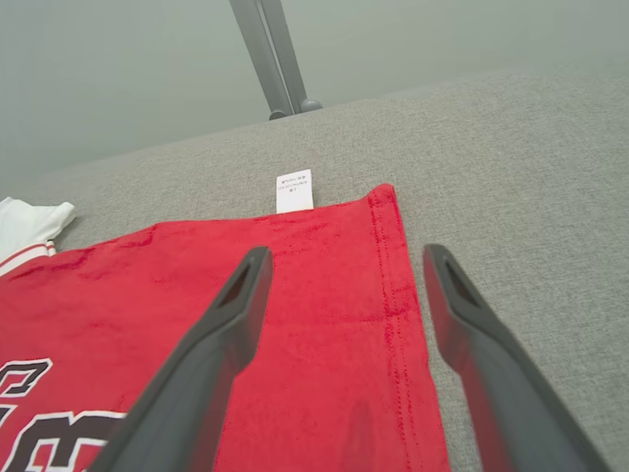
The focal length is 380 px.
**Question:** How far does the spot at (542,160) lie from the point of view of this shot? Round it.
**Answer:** It's 0.25 metres away.

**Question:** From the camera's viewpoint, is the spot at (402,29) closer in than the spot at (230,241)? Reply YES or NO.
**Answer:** NO

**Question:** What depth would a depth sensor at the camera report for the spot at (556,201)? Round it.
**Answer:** The spot at (556,201) sits about 0.23 metres away.

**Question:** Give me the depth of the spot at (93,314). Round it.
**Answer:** It's roughly 0.25 metres from the lens.

